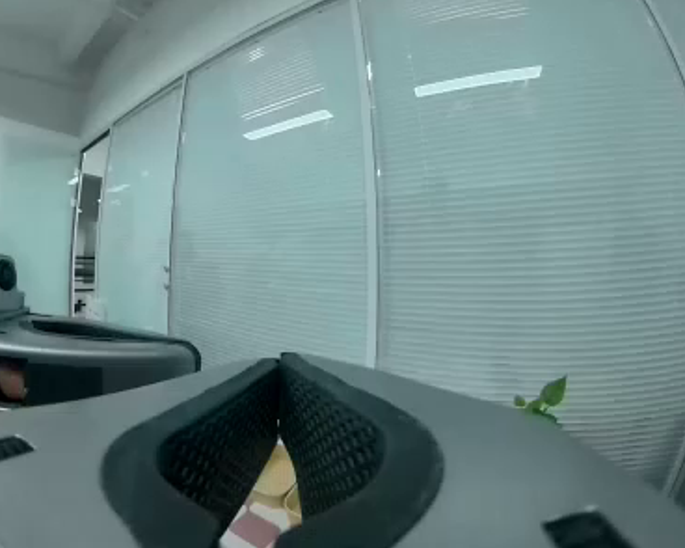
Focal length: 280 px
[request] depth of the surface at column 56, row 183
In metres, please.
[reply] 1.942 m.
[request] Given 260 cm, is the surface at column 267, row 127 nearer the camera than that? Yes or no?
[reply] Yes.
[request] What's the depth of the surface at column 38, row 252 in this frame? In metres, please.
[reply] 1.866 m.
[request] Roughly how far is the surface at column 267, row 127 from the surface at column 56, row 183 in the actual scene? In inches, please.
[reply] 112.3 in.
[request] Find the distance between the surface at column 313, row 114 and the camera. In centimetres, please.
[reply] 97.2 cm.
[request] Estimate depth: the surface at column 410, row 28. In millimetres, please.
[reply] 796 mm.
